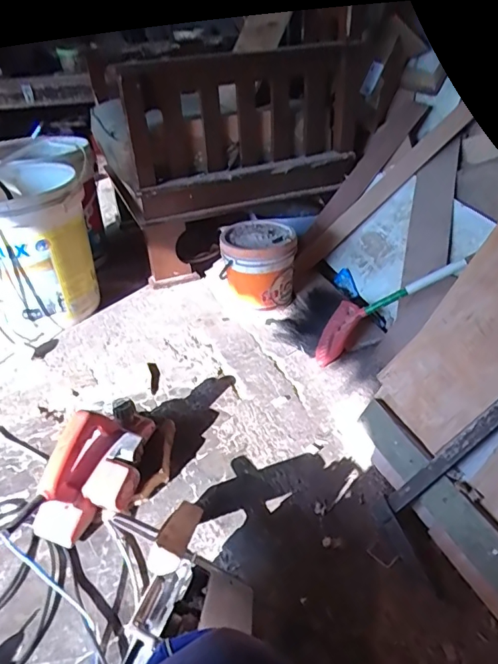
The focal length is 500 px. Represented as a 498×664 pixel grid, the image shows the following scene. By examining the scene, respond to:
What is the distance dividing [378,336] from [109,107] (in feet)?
3.728

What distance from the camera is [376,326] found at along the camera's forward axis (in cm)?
119.4

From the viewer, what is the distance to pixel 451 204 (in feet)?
4.180

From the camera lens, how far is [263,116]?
141.5 cm

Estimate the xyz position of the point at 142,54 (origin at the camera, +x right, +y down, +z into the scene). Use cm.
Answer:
(-36.9, -96.3, 171.7)

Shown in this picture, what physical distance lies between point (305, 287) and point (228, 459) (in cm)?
62.7

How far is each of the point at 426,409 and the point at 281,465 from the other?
11.01 inches

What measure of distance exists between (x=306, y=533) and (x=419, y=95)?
1.325 meters

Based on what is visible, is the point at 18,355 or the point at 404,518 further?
the point at 18,355

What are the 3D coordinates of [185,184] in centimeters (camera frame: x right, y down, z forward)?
(-17.3, -40.4, 135.3)

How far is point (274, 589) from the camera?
0.718 metres

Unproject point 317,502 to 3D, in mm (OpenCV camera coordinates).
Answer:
(117, 290, 843)

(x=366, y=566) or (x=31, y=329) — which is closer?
(x=366, y=566)

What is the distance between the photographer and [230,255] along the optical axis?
125.1 centimetres

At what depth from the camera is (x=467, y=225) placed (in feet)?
4.069

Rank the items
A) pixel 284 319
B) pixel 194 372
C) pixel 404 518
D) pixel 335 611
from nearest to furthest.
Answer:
1. pixel 335 611
2. pixel 404 518
3. pixel 194 372
4. pixel 284 319

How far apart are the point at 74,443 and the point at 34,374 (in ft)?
1.514

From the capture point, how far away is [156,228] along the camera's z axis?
143.0 centimetres

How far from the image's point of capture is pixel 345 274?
4.643 feet

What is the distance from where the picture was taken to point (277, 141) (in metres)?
1.460

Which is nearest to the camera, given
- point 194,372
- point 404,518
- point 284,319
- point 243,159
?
point 404,518

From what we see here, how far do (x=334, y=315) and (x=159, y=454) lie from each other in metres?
0.568

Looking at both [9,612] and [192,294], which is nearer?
[9,612]
